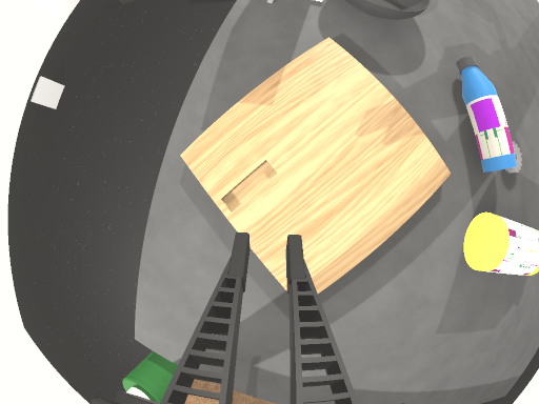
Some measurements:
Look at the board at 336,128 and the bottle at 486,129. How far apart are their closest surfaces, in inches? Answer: 2
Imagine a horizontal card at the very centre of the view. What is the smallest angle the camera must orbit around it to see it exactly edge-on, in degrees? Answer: 82
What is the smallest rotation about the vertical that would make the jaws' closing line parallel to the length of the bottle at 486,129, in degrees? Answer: 76
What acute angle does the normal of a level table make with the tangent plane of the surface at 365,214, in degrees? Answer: 90
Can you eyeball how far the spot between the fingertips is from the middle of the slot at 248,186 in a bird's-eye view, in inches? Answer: 2
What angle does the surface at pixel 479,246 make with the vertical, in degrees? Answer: 0
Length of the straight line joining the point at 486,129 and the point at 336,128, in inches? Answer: 7
